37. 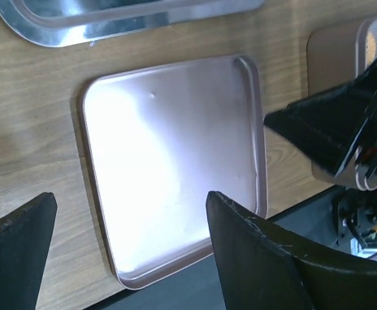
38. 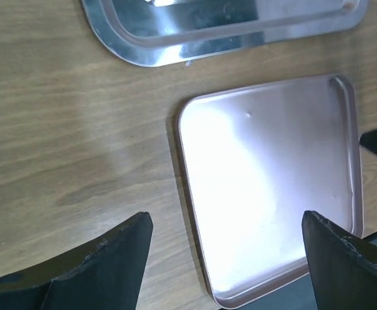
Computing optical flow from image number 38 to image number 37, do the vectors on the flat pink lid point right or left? Left
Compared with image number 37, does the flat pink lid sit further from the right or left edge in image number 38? Left
